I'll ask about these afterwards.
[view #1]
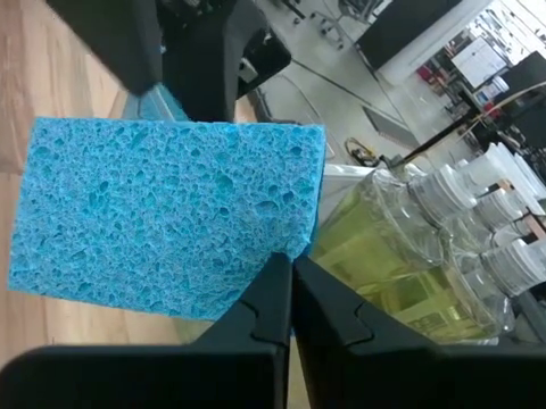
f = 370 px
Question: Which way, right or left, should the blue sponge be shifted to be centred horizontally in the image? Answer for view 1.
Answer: Right.

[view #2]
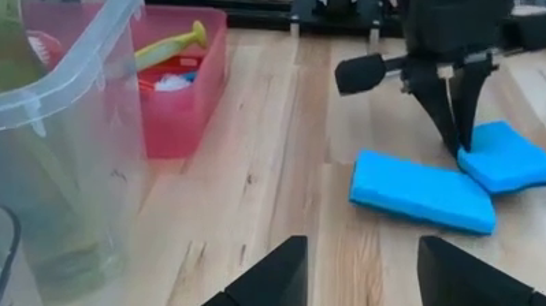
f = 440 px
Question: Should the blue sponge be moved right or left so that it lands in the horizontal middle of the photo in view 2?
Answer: Left.

